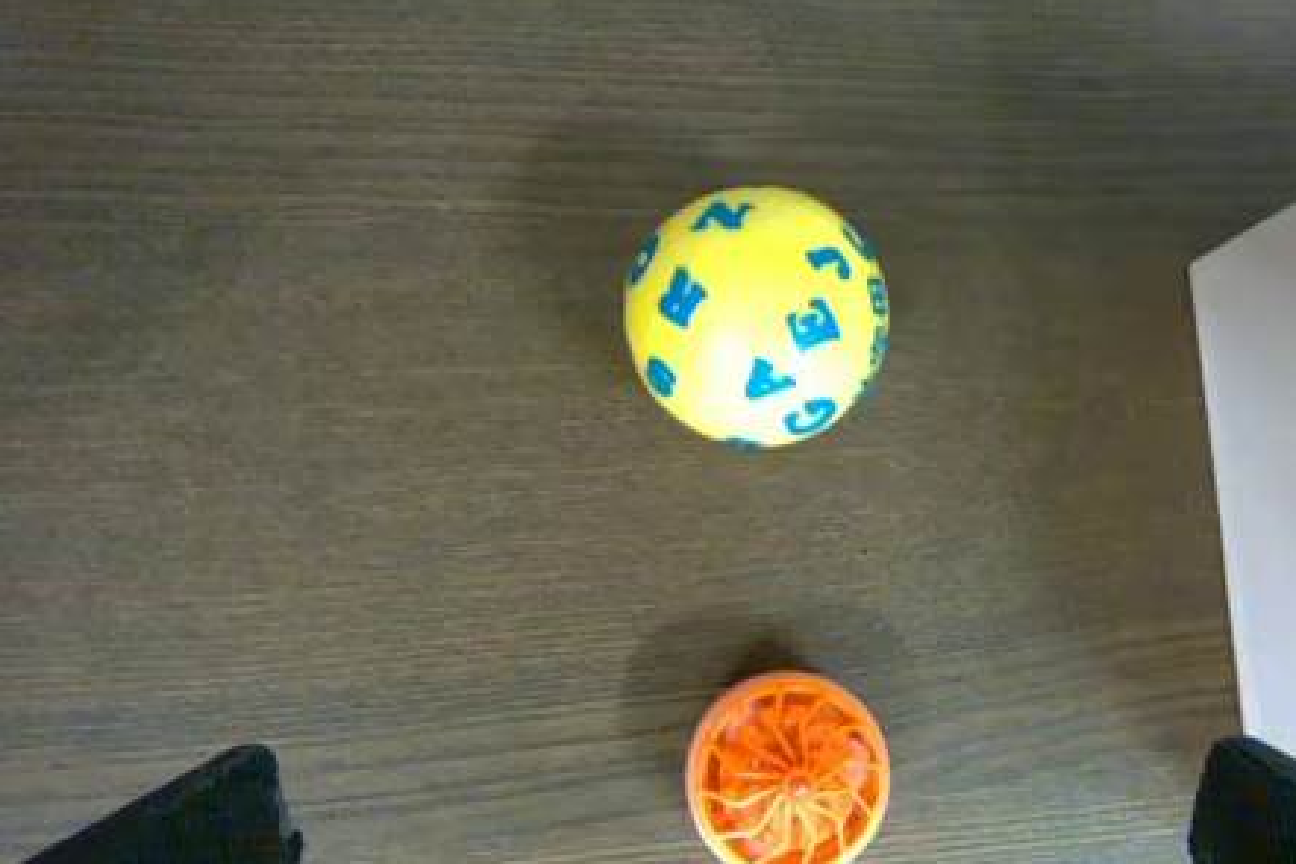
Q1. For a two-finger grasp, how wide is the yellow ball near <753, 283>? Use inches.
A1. 2.4 in

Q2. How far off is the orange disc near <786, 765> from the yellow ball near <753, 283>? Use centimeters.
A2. 11.7 cm

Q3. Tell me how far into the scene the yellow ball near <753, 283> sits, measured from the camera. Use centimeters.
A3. 21.6 cm

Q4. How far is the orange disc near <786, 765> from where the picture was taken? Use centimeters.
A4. 23.5 cm

